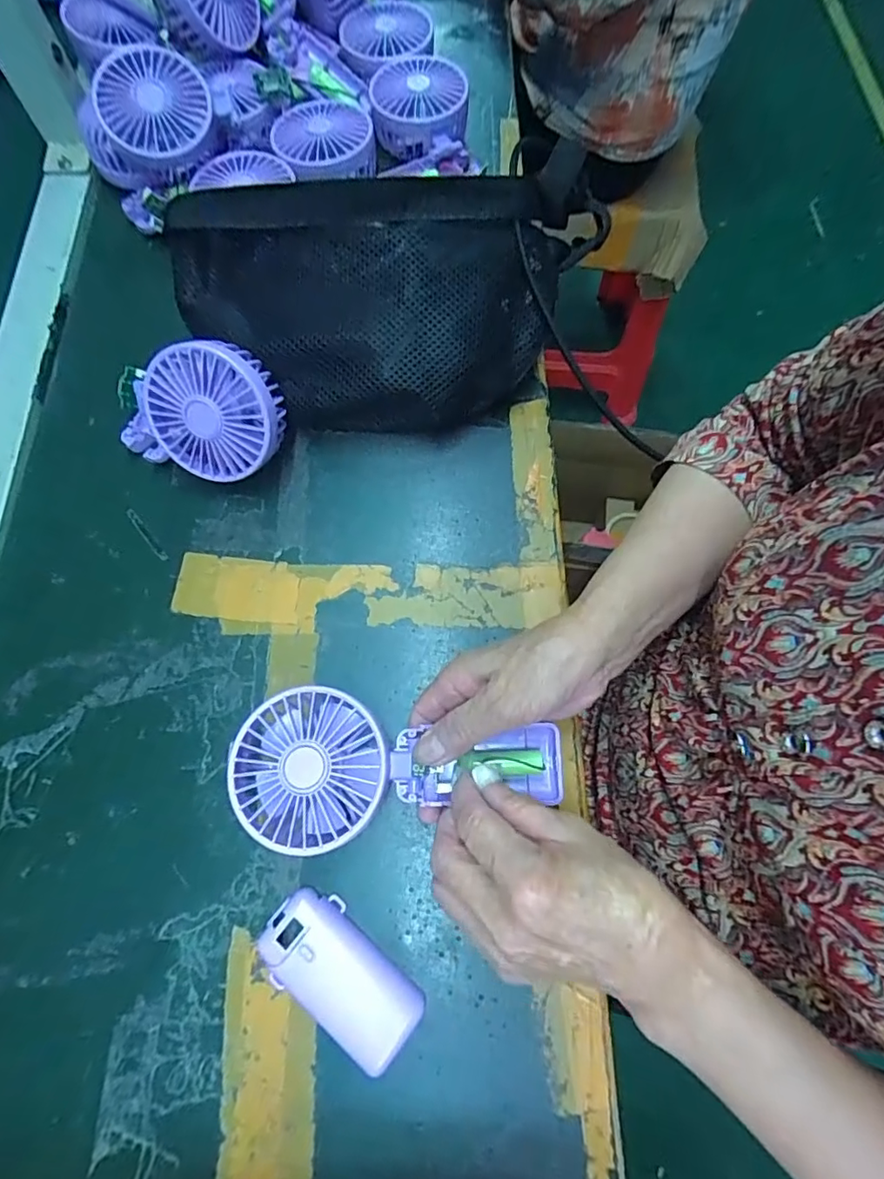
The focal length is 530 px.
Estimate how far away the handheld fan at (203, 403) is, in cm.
36.4
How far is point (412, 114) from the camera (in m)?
0.450
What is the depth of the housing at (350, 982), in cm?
28.9
